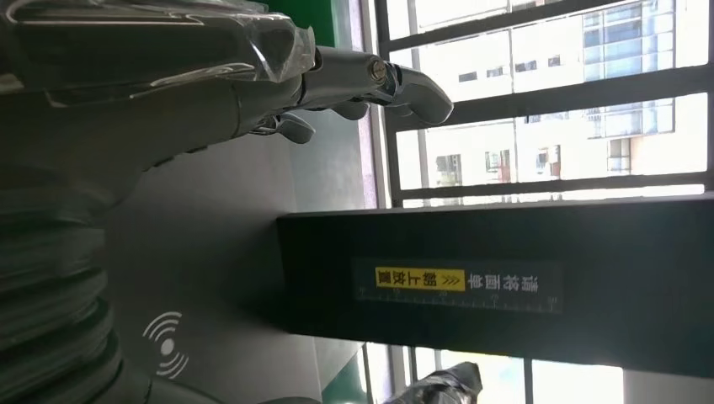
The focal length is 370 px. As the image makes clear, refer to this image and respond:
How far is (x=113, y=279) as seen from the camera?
0.786 feet
